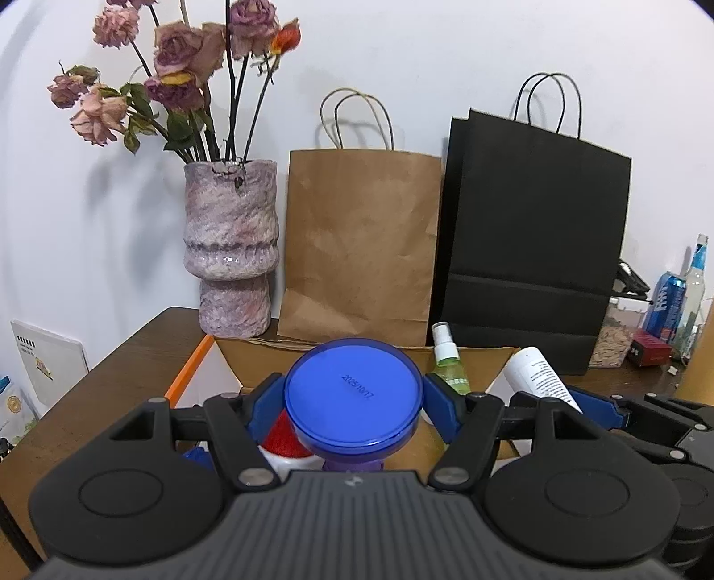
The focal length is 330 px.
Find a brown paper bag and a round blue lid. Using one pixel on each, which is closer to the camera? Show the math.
Brown paper bag: at (363, 210), depth ≈ 41.3 cm
Round blue lid: at (353, 393), depth ≈ 14.2 cm
Compare the depths: 14.2 < 41.3
Answer: round blue lid
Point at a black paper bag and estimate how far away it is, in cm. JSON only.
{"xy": [531, 244], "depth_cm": 36.5}
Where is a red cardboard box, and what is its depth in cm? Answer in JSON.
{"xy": [638, 353], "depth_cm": 42.3}
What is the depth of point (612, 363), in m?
0.423
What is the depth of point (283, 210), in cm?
46.6
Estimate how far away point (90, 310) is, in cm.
58.1
